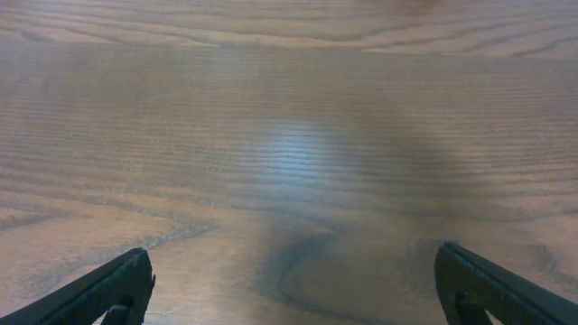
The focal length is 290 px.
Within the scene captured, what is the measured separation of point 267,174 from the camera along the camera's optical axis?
0.214m

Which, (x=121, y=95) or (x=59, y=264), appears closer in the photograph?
(x=59, y=264)

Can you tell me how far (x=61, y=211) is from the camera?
0.201 meters

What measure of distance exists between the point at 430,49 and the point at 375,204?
0.583ft

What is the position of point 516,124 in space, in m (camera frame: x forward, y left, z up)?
(0.235, -0.186, 0.030)

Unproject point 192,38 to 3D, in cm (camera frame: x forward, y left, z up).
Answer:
(29.2, 9.3, 12.3)

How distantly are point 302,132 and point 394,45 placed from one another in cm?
13.8

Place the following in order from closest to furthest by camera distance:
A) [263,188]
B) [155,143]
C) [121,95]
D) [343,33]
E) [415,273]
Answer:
[415,273], [263,188], [155,143], [121,95], [343,33]

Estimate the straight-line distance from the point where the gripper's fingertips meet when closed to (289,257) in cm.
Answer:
9.3

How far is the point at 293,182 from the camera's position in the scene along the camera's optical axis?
0.211 meters

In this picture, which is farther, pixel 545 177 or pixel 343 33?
pixel 343 33

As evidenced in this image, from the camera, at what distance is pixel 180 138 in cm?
23.1

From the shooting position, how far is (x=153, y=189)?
20.9 cm

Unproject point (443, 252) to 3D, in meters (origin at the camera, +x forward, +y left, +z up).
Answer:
(0.087, -0.047, -0.027)

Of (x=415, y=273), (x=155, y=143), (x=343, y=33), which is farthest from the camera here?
(x=343, y=33)

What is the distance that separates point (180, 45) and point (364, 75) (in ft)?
0.590

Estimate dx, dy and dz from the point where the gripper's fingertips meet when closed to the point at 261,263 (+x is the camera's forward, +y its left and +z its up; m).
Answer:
(0.088, 0.015, -0.029)

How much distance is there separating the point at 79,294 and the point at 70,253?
15.1cm

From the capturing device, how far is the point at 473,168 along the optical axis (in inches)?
8.48

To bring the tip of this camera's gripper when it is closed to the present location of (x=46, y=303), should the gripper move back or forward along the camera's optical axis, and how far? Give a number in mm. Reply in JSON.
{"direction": "back", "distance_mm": 31}

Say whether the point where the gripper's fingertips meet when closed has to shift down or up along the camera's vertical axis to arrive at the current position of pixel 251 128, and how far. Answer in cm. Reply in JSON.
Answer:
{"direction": "up", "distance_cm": 6.1}

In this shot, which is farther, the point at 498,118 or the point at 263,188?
the point at 498,118

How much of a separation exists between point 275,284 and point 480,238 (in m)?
0.136

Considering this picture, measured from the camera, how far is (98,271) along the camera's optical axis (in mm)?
78

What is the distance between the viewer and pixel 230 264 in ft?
0.598

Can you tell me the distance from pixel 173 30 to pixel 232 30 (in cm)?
6.0

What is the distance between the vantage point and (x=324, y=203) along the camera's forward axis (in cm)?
20.2
